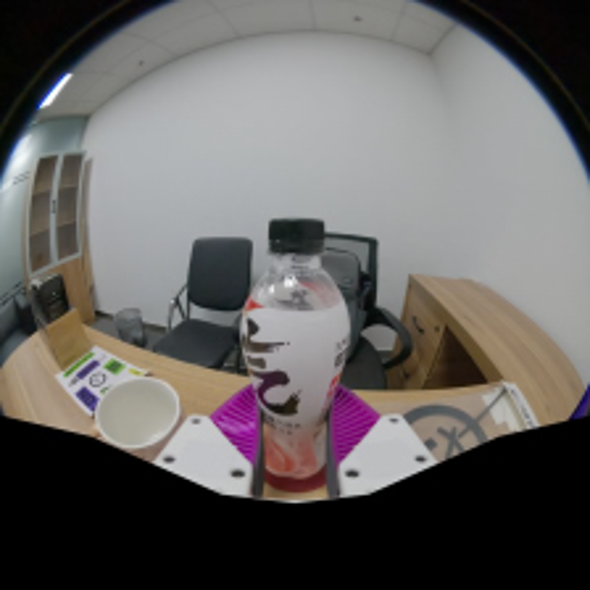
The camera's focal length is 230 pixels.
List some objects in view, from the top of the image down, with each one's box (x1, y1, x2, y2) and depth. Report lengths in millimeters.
1. black office chair: [321, 232, 414, 390], 828 mm
2. black office chair: [153, 237, 253, 369], 1185 mm
3. black backpack: [321, 248, 374, 358], 838 mm
4. transparent plastic bag: [113, 308, 148, 348], 1458 mm
5. white paper cup: [95, 377, 182, 456], 170 mm

